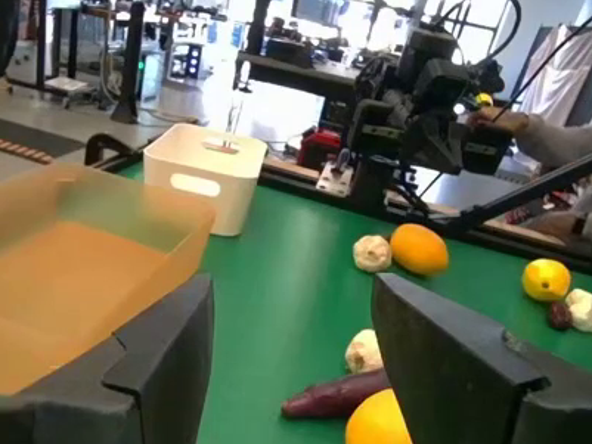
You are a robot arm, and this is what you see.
the fruit at (420, 252) width: 7.3 cm
further back: the fruit at (420, 252) or the long purple eggplant: The fruit
